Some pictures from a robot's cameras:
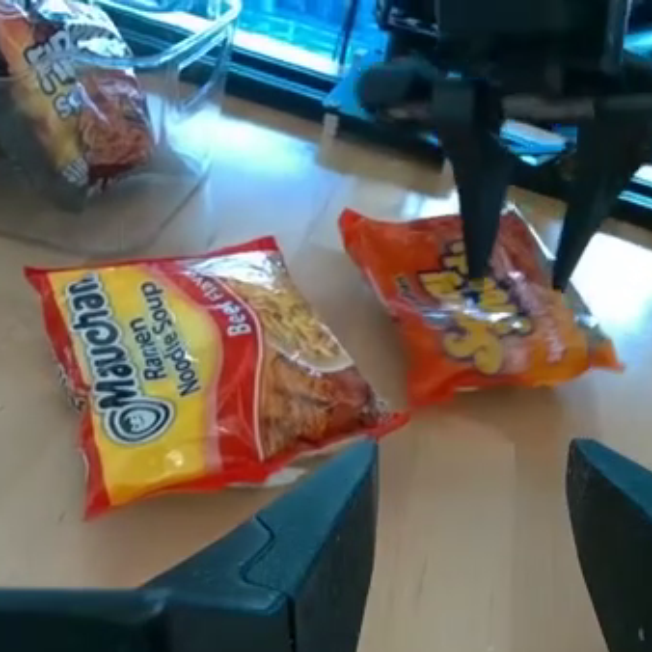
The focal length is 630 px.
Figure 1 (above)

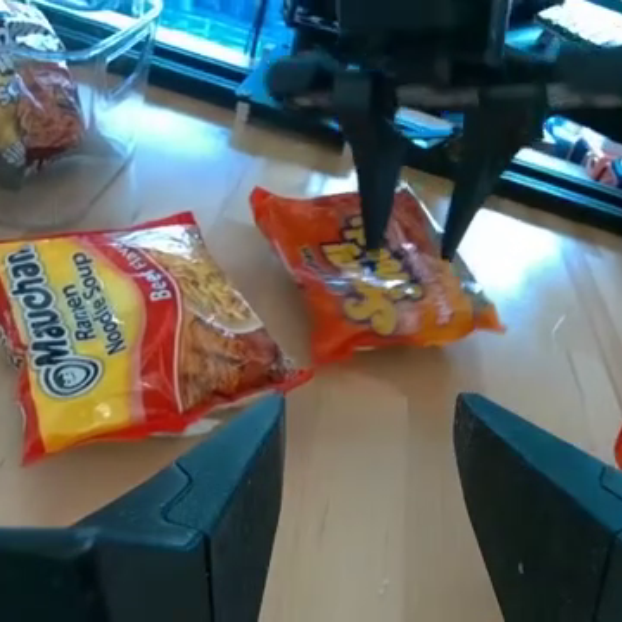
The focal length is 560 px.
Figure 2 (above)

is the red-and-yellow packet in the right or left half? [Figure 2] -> left
